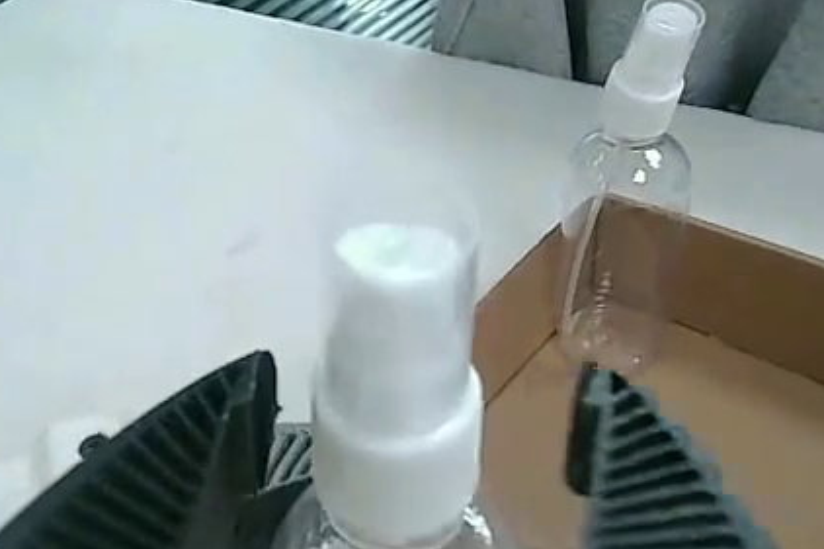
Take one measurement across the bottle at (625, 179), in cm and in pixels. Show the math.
Physical size: about 4.2 cm
Edge pixels: (569, 169), (690, 192)
Size in pixels = sqrt((690 - 569)^2 + (192 - 169)^2) = 123 px
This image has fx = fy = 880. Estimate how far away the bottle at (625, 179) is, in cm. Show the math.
Distance = focal length * physical size / size in pixels = 880 * 4.2 / 123 = 30.0 cm
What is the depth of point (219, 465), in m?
0.111
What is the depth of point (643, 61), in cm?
26.6
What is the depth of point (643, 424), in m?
0.111
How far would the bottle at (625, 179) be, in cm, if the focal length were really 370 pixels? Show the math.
Distance = focal length * physical size / size in pixels = 370 * 4.2 / 123 = 12.6 cm
